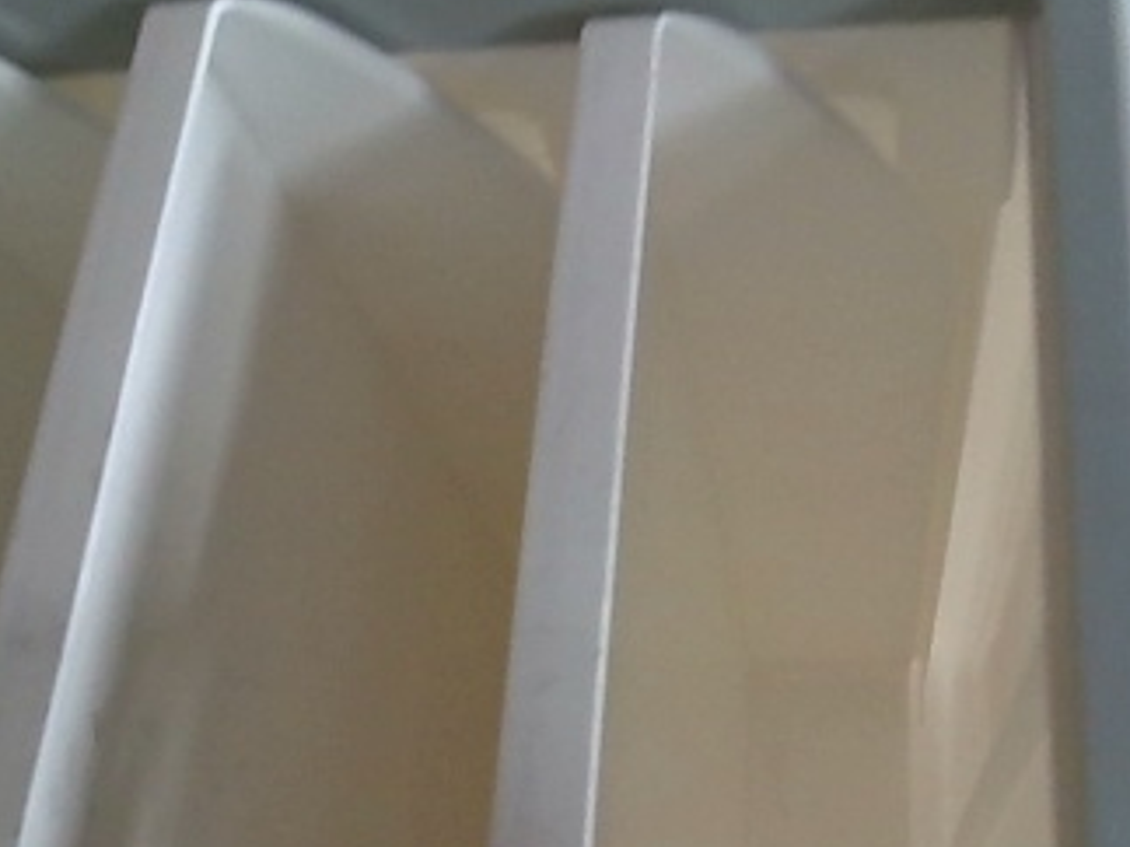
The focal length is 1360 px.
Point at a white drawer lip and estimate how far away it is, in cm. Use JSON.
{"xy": [571, 768], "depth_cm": 15.9}
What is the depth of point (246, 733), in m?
0.22
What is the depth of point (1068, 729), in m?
0.15
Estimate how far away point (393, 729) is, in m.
0.27
